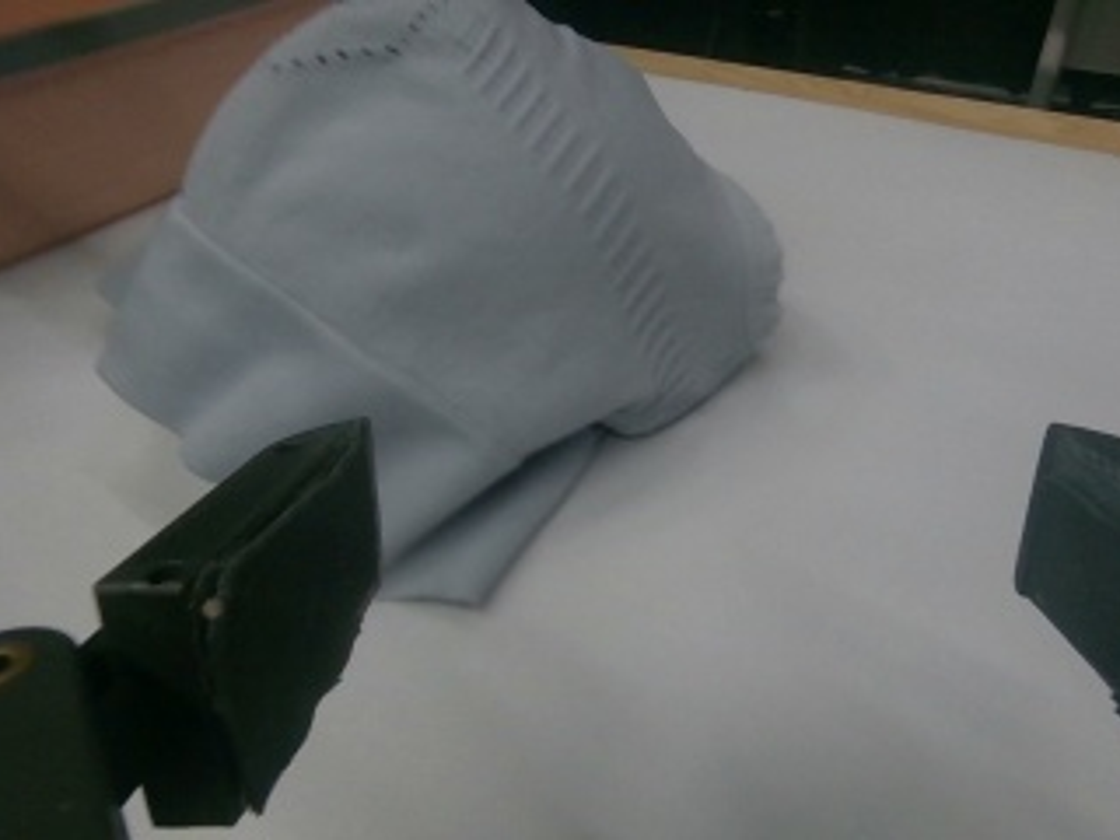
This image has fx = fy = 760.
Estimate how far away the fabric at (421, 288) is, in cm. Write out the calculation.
True size ≈ 14.6 cm
Opposite edges: (242, 461), (639, 80)
Apparent size = √((639 - 242)² + (461 - 80)²) = 550 px
Distance from the camera = focal length · true size / apparent size = 760 · 14.6 / 550 = 20.2 cm
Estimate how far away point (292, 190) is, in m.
0.190
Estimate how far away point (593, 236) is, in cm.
19.5
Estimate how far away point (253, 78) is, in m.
0.201
